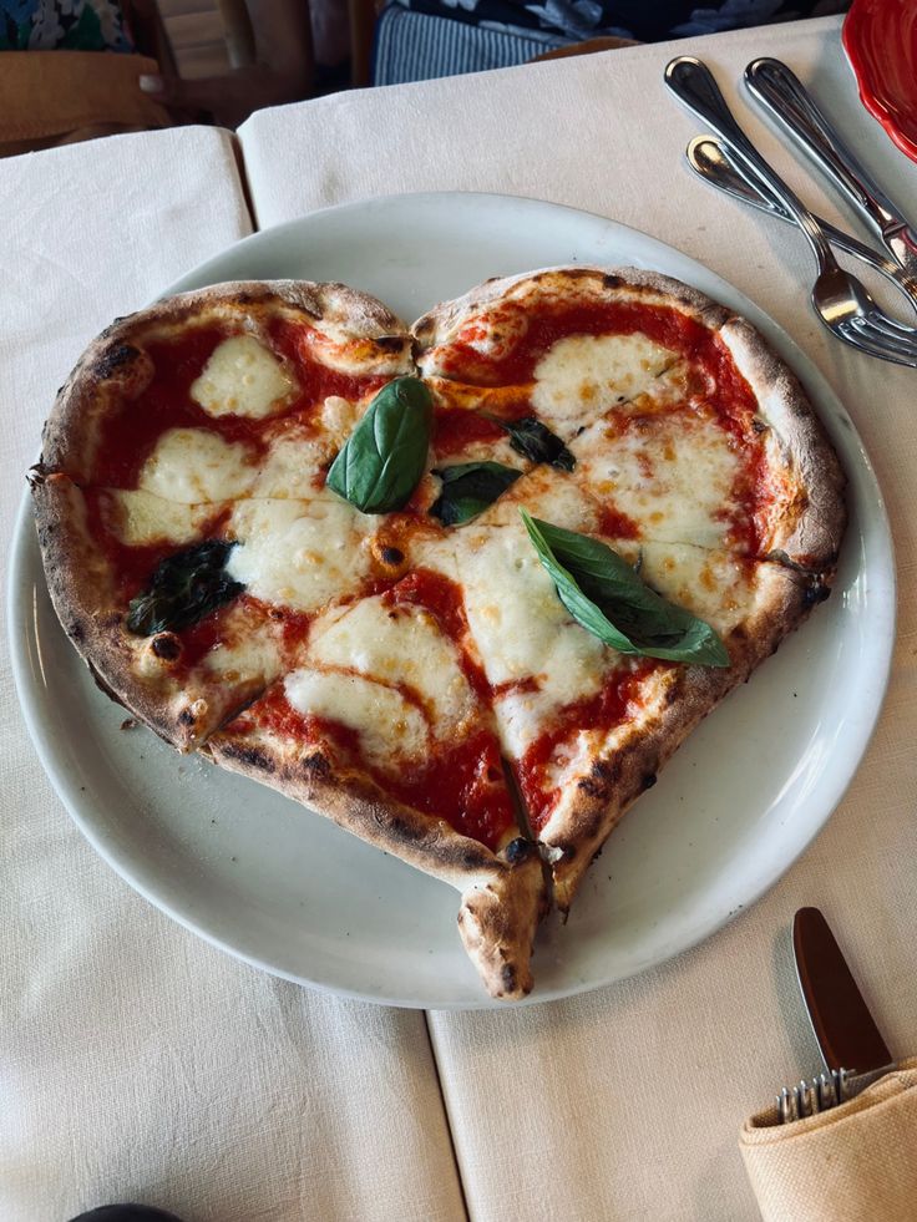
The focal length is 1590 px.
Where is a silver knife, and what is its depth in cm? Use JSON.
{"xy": [832, 1020], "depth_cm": 56.6}
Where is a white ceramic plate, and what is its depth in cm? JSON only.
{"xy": [378, 897], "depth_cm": 58.6}
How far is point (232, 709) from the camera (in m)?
0.588
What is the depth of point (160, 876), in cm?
58.2
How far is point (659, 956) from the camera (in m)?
0.566
